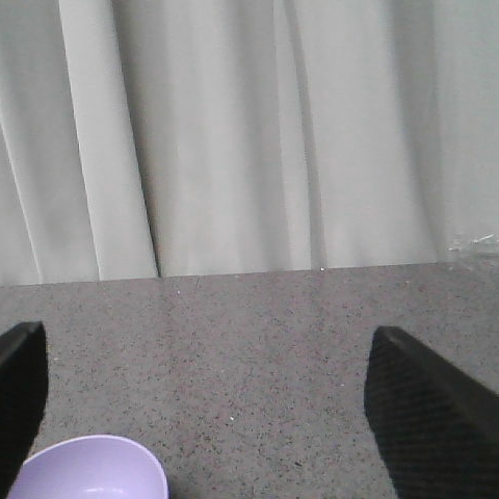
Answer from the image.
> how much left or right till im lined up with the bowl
Left: 9.1 centimeters.
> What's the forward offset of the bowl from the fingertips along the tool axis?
22.4 centimeters.
